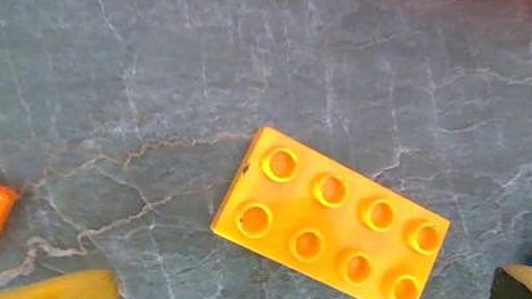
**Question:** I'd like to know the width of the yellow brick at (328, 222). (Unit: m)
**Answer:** 0.031 m

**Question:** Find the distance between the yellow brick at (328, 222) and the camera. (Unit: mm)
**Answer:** 140 mm

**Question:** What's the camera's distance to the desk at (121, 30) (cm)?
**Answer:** 13.9 cm

